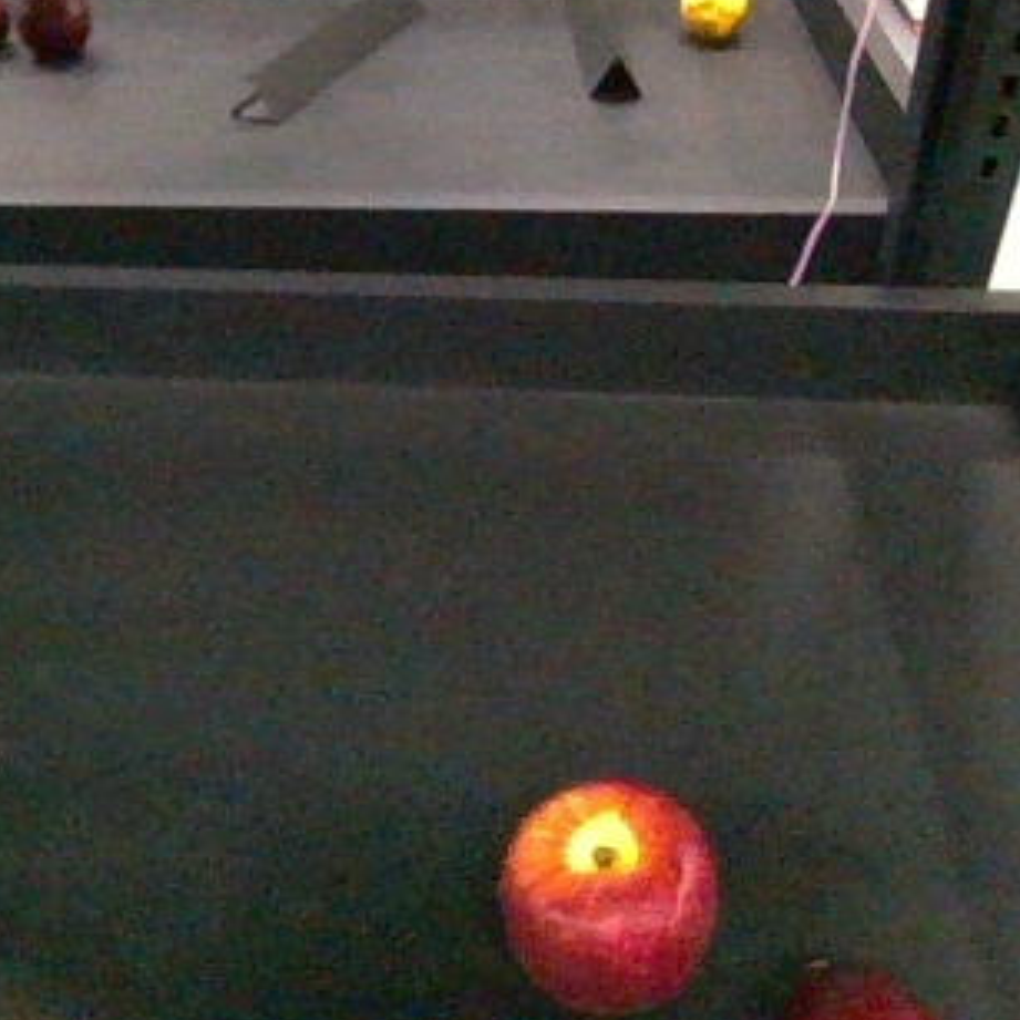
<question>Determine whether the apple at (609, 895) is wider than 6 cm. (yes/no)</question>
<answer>yes</answer>
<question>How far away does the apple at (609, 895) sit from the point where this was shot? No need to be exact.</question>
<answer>48 cm</answer>
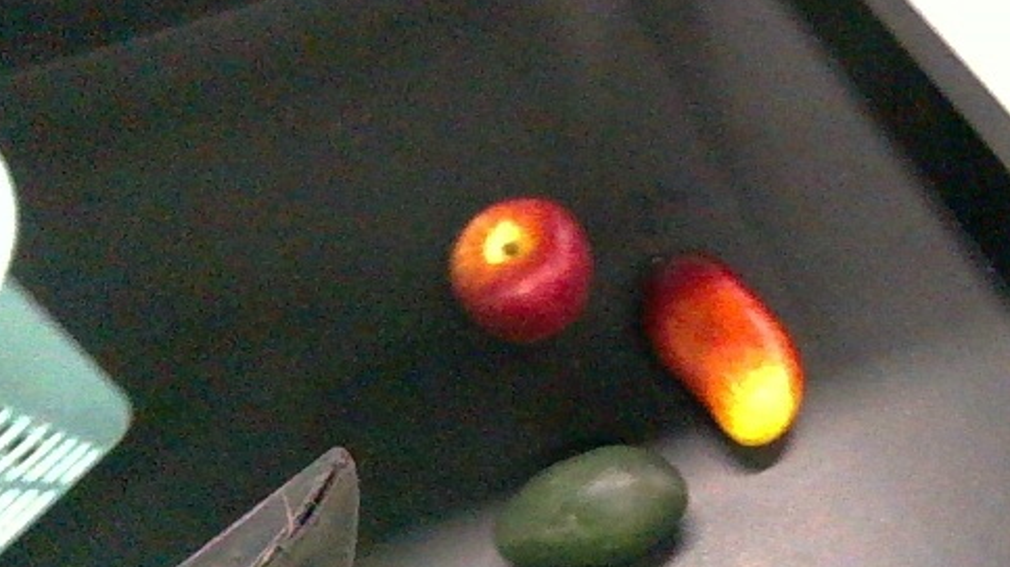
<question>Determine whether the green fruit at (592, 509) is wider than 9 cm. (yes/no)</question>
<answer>no</answer>
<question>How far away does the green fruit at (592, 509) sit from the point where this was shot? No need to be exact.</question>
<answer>38 cm</answer>
